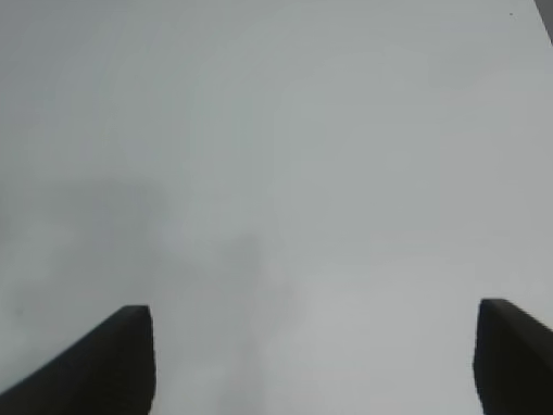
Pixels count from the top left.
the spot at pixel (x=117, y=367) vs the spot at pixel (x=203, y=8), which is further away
the spot at pixel (x=203, y=8)
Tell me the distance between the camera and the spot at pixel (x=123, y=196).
42.6cm
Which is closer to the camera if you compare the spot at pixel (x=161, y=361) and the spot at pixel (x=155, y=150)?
the spot at pixel (x=161, y=361)
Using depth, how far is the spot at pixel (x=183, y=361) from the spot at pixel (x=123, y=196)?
34.0cm
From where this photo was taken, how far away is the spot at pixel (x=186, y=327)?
10.4cm
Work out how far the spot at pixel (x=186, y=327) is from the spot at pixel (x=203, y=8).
48.1cm
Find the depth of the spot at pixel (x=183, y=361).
10.3cm
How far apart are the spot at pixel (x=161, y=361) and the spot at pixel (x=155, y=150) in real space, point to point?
37.0cm
